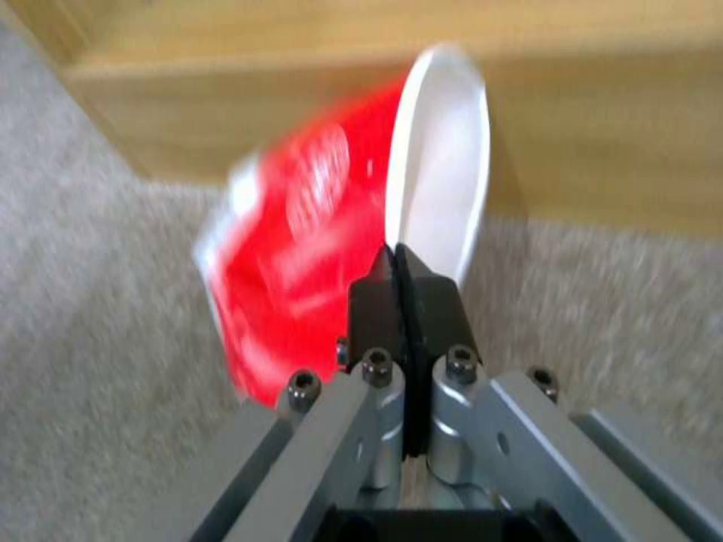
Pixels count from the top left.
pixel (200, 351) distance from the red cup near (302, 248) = 142 millimetres.
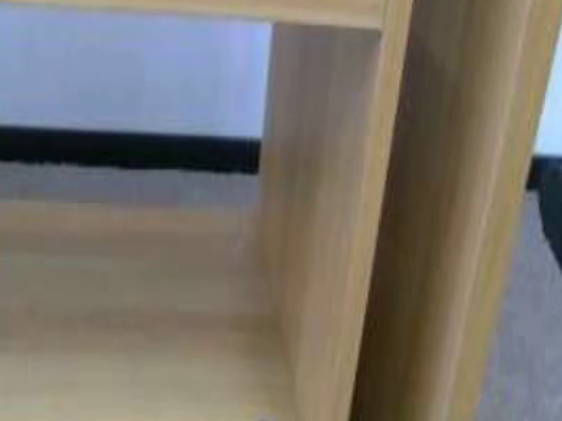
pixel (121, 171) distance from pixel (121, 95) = 101 millimetres.
